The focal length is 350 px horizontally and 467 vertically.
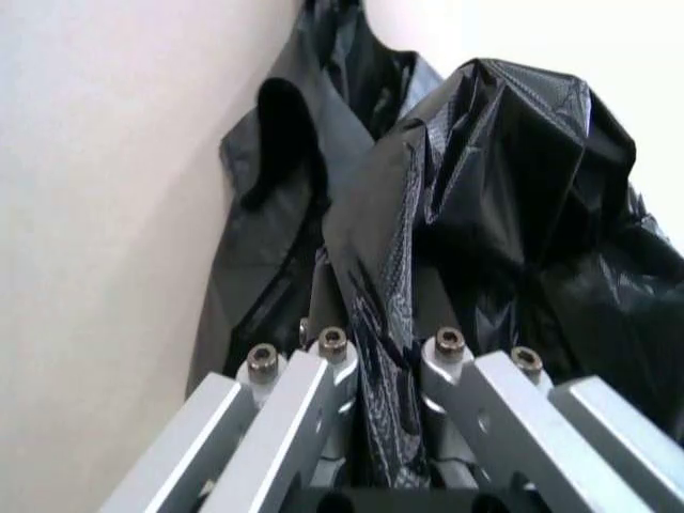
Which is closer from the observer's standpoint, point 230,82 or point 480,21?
point 230,82

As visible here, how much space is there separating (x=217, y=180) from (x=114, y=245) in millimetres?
107

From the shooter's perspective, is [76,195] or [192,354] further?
[192,354]

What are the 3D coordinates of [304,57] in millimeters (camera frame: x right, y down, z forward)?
(-31, -136, 311)

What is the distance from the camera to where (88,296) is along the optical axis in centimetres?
32.8

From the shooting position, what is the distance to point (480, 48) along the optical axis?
1.587 feet

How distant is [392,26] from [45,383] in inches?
18.27

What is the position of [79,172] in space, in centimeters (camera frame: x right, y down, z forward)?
(-22.9, -5.7, 30.4)

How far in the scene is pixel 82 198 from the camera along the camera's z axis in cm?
30.9

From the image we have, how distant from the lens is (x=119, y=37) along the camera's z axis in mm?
297

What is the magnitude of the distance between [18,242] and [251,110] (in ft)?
0.719

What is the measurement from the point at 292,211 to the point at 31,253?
228 mm

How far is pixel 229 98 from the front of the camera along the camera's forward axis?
1.155 ft

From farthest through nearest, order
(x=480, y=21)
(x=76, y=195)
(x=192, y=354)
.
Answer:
(x=480, y=21) → (x=192, y=354) → (x=76, y=195)

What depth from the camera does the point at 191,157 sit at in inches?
13.67

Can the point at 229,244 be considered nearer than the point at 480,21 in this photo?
Yes

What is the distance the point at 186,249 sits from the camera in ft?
1.191

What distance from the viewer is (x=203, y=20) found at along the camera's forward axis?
0.325 metres

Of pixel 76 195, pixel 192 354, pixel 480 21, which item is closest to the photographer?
pixel 76 195

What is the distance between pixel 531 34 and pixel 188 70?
502 millimetres

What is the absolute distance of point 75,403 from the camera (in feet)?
1.126

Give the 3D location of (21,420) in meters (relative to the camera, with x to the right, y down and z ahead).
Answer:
(-0.298, 0.114, 0.324)

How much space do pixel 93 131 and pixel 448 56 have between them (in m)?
0.415
